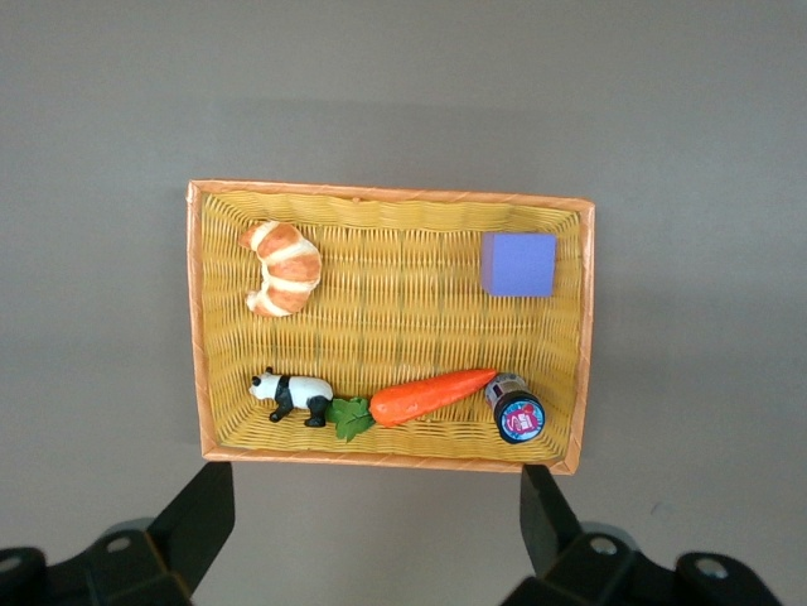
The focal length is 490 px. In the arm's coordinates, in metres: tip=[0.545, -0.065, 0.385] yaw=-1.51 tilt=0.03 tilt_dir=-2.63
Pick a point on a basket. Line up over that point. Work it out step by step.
Basket: pixel (399, 309)
Spot straight below the gripper: (394, 325)
Gap right in the picture ≈ 0.006 m
Gap up in the picture ≈ 0.017 m
Picture right, in the arm's axes = (cos(yaw), sin(yaw)) = (cos(-1.51), sin(-1.51)) = (0.061, -0.998)
Picture up, in the arm's axes = (-sin(yaw), cos(yaw)) = (0.998, 0.061)
Move = gap right × picture right + gap up × picture up = 0.006 × (0.061, -0.998) + 0.017 × (0.998, 0.061) = (0.017, -0.005) m
Target = tip + move = (0.545, -0.065) + (0.017, -0.005) = (0.562, -0.070) m
Length of the move = √(0.017² + (-0.005)²) = 0.018 m
Lined up to begin with (within 0.02 m)? 0.018 < 0.02, so yes
